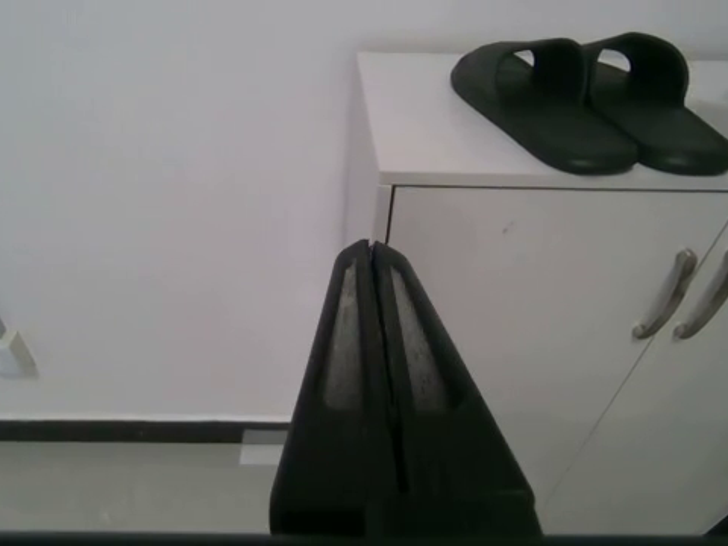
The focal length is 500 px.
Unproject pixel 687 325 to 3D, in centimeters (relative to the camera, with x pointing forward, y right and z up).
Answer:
(48.4, 30.6, -5.0)

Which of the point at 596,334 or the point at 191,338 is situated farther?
the point at 191,338

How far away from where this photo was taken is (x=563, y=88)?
0.45 meters

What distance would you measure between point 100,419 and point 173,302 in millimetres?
389

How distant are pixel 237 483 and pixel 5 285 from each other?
0.57 m

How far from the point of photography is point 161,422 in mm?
986

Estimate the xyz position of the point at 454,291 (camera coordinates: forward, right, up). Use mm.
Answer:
(427, 75, -16)

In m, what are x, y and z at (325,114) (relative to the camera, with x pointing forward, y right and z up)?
(0.637, -0.052, 0.205)

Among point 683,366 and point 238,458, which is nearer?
point 683,366

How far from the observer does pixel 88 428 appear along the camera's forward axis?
975 millimetres

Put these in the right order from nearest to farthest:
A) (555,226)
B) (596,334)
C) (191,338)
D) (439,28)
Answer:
(555,226), (596,334), (439,28), (191,338)

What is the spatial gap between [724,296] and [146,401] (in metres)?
0.94

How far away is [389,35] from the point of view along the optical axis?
23.58 inches

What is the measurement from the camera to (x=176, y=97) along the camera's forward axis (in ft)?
2.01

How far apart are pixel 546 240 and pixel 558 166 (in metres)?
0.06

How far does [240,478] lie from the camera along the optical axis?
99.8 cm

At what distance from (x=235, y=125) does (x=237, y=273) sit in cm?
24.4

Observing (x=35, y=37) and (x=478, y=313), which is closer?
(x=478, y=313)

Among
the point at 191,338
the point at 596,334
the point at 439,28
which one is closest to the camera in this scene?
the point at 596,334

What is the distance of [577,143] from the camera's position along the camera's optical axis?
1.236 feet

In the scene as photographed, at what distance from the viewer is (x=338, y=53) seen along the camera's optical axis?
0.60m

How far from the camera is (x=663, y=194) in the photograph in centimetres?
38.8

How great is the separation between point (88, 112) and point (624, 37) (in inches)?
23.83
